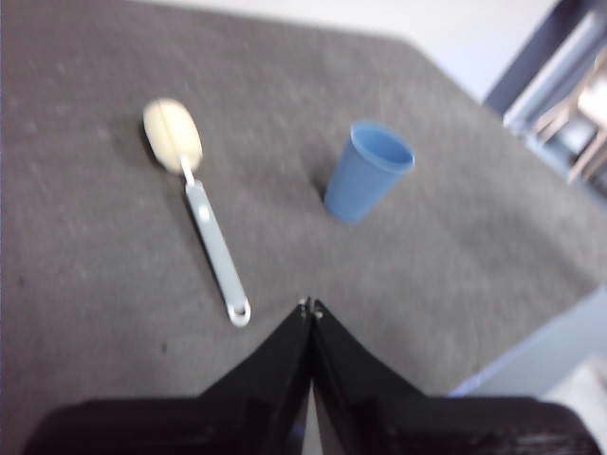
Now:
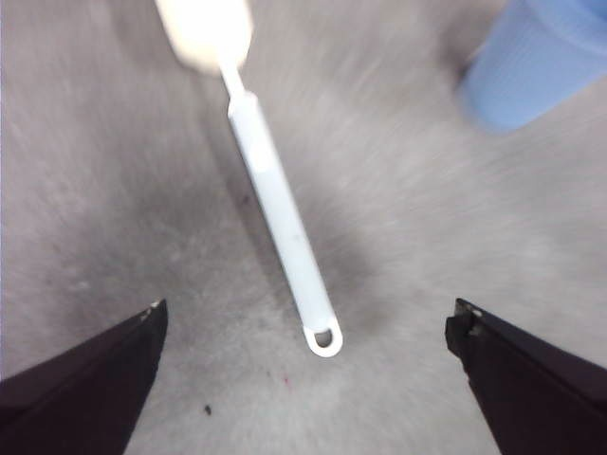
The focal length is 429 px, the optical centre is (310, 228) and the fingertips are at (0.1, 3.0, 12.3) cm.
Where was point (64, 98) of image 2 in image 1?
[77, 175]
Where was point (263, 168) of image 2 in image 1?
[205, 219]
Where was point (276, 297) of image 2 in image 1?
[209, 291]
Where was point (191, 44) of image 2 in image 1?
[166, 152]
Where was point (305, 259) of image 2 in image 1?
[230, 267]
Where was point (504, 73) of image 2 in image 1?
[343, 185]
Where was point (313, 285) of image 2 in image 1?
[234, 282]
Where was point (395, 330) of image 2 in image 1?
[282, 315]
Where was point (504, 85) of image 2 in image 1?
[343, 192]
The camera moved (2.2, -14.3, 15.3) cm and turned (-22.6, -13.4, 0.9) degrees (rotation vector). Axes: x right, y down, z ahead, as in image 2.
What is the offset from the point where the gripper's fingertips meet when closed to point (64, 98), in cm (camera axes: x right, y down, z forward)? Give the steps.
Same point in image 1: (77, 175)
Lens distortion: small
With the camera's turn undone = (77, 175) rotated by (22.6, 13.4, -0.9) degrees = (172, 2)
Shift in x = 172 - 64 = 108 px
Pixels from centre = 172 - 310 = -138 px
Depth = (focal length * move right - pixels from centre * move ahead) / shift = (429 * 2.2 - (-138) * 15.3) / 108 = (943.8 - (-2111.4)) / 108 = 3055.2 / 108 = 28.3 cm
Right of the camera = (x - centre x) * depth / focal length = (64 - 310) * 28.3 / 429 = -16.2 cm
Down from the camera = (y - centre y) * depth / focal length = (98 - 228) * 28.3 / 429 = -8.6 cm
Offset = (right, down, depth) - fingertips = (-16.2, -8.6, 28.3) - (0.1, 3.0, 12.3) = (-16.3, -11.6, 16.0) cm
Would closing now pinch that exact spot? no
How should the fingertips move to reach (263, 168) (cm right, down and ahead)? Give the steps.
Same point in image 1: (205, 219)
Lens distortion: small
With the camera's turn undone = (205, 219) rotated by (22.6, 13.4, -0.9) degrees = (302, 42)
Shift in y = 42 - 168 = -126 px
Pixels from centre = 42 - 228 = -186 px
Depth = (focal length * move down - pixels from centre * move ahead) / shift = (429 * (-14.3) - (-186) * 15.3) / (-126) = (-6134.7 - (-2845.8)) / (-126) = -3288.9 / (-126) = 26.1 cm
Right of the camera = (x - centre x) * depth / focal length = (263 - 310) * 26.1 / 429 = -2.9 cm
Down from the camera = (y - centre y) * depth / focal length = (168 - 228) * 26.1 / 429 = -3.7 cm
Offset = (right, down, depth) - fingertips = (-2.9, -3.7, 26.1) - (0.1, 3.0, 12.3) = (-3.0, -6.7, 13.8) cm
Would closing now pinch that exact spot? no
